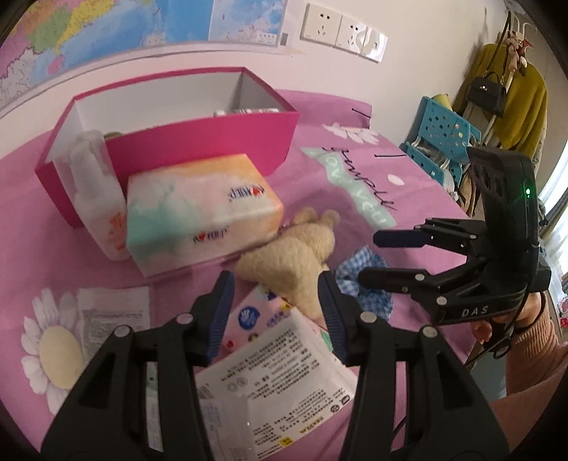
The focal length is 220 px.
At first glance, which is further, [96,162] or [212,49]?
[212,49]

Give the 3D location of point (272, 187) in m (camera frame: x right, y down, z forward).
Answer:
(-0.003, -0.044, 0.268)

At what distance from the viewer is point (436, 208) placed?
1.043 ft

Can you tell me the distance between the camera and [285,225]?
22.6 cm

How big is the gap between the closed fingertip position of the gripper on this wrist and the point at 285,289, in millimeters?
21

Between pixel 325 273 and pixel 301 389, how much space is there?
77mm

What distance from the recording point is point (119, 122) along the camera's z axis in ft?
0.82

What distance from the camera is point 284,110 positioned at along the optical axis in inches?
9.24

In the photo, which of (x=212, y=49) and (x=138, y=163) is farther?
(x=212, y=49)

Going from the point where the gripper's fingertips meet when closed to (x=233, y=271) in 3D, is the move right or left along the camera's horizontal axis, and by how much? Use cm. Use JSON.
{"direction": "left", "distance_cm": 3.6}

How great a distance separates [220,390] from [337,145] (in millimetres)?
405

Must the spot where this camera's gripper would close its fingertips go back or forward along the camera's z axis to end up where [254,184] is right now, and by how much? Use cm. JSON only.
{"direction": "forward", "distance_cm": 5.0}

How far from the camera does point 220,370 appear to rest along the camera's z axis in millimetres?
107

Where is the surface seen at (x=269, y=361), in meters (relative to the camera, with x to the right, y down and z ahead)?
(-0.004, 0.084, 0.113)

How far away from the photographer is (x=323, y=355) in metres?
0.12

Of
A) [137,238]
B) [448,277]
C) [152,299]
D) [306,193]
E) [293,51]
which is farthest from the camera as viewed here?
[293,51]

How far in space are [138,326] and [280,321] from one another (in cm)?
10.9

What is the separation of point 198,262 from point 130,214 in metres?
0.07

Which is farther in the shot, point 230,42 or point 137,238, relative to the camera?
point 230,42

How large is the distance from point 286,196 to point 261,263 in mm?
127

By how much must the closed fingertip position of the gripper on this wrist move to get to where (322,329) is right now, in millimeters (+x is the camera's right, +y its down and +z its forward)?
(34, 43, 11)

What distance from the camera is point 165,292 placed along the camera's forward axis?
0.521 ft

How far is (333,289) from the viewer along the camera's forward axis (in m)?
0.10

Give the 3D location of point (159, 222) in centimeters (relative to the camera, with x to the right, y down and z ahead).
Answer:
(-8.2, 0.0, 13.9)

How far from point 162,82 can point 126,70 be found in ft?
0.28

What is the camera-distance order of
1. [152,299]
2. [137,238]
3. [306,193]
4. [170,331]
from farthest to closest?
[306,193]
[152,299]
[137,238]
[170,331]

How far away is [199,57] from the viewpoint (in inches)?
10.81
